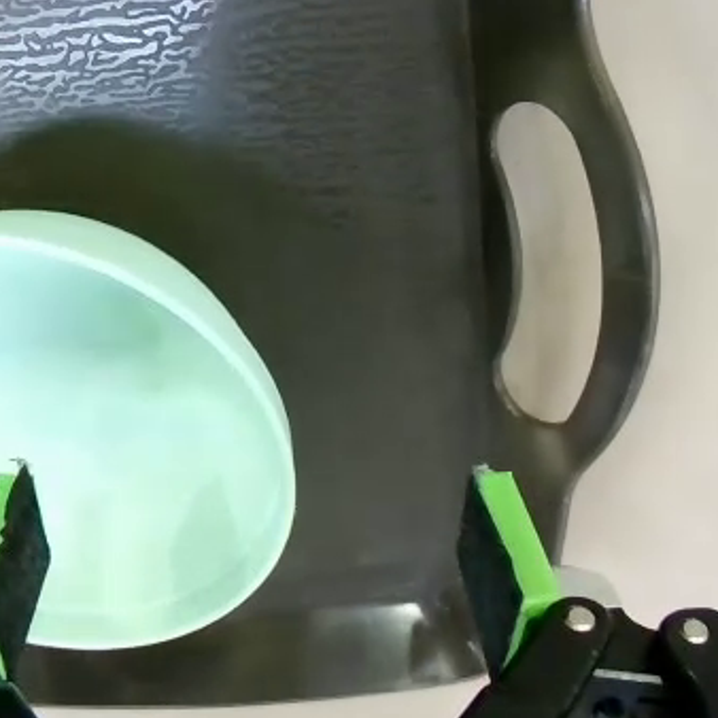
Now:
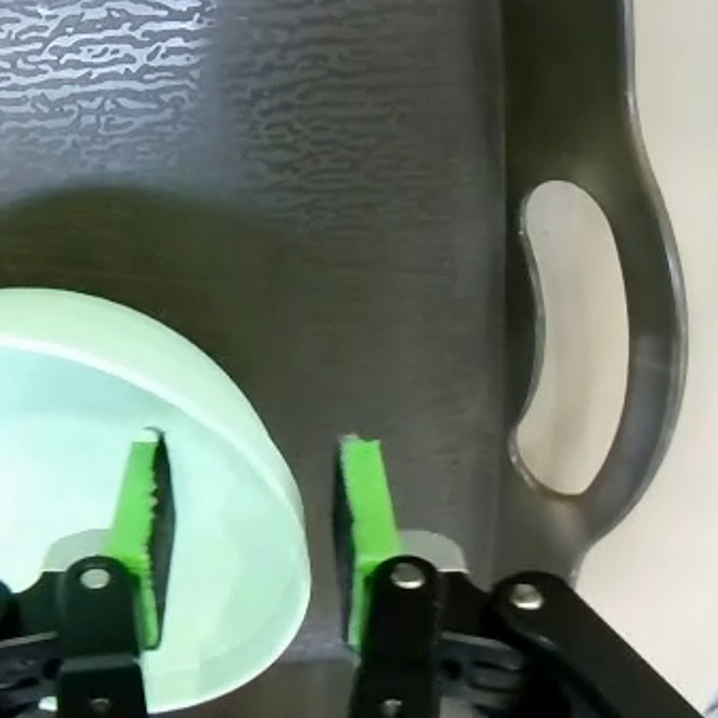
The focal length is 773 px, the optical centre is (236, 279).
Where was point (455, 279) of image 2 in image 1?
[431, 206]
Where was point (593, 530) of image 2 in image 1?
[579, 457]
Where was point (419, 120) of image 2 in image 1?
[388, 49]
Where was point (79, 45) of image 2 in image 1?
out of view
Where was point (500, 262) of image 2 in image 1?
[473, 189]
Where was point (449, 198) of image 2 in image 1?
[420, 125]
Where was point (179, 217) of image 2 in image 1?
[164, 148]
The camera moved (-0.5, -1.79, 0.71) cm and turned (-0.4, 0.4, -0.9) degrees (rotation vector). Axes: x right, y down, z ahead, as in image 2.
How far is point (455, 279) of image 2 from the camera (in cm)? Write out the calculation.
Same point in image 1: (431, 206)
Lens distortion: small
Corrected for the turn = (431, 206) rotated by (0.4, -0.4, 0.9) degrees = (427, 204)
Parallax in y = 204 − 279 = -75 px
Pixels from centre = 204 − 279 = -75 px
Depth = (focal length × move down − pixels from centre × move ahead) ÷ parallax = (773 × (-1.79) − (-75) × 0.71) ÷ (-75) = (-1383.67 − (-53.25)) ÷ (-75) = -1330.42 ÷ (-75) = 17.7 cm
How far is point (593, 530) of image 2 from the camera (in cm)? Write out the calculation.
Same point in image 1: (579, 457)
Lens distortion: too large to triangulate
Depth by eye ≈ 17.5 cm
